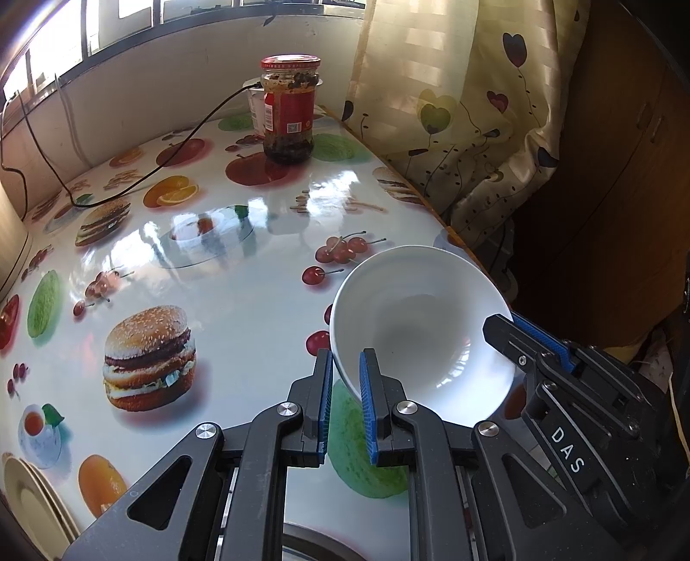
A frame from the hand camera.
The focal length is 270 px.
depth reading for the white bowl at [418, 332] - 17.1 centimetres
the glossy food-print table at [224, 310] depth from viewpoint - 18.8 centimetres
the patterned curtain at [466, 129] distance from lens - 35.0 centimetres
